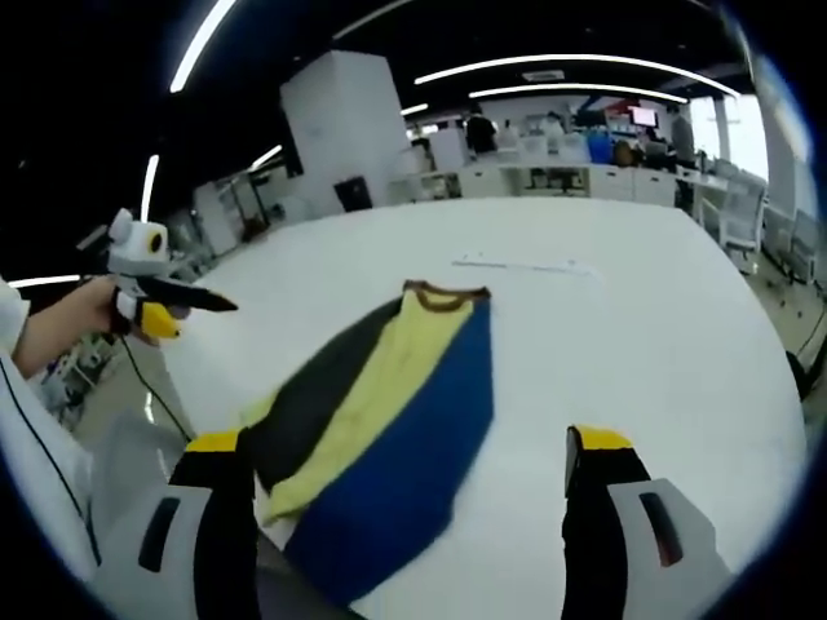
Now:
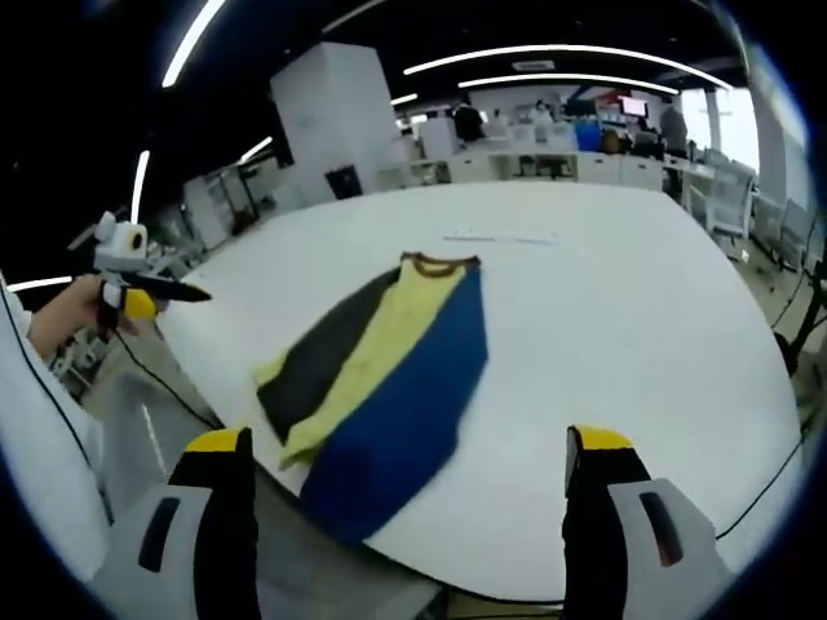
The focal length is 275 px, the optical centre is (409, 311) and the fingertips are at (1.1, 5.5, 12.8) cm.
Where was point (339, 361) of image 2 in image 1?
[330, 408]
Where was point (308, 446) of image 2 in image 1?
[290, 509]
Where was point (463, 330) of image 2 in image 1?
[468, 376]
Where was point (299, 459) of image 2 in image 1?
[283, 517]
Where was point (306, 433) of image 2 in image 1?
[289, 495]
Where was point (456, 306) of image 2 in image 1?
[462, 348]
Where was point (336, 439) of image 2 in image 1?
[323, 502]
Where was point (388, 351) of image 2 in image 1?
[384, 400]
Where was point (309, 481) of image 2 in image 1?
[293, 540]
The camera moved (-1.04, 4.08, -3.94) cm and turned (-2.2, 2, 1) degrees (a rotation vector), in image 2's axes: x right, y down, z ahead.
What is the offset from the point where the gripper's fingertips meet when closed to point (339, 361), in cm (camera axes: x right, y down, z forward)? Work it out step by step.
In image 1: (330, 408)
Lens distortion: too large to triangulate
Depth: about 35.9 cm
Right of the camera: about -9.4 cm
Down from the camera: about 6.7 cm
From the fingertips = (right, down, depth) - fingertips = (-9.4, 6.7, 35.9) - (1.1, 5.5, 12.8) = (-10.5, 1.2, 23.1) cm
Is that point where the fingertips would close? no
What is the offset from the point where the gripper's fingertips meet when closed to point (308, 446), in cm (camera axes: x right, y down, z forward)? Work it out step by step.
In image 1: (290, 509)
Lens distortion: too large to triangulate
Depth: about 22.6 cm
Right of the camera: about -9.6 cm
Down from the camera: about 12.8 cm
From the fingertips = (right, down, depth) - fingertips = (-9.6, 12.8, 22.6) - (1.1, 5.5, 12.8) = (-10.7, 7.3, 9.8) cm
Is that point where the fingertips would close? no
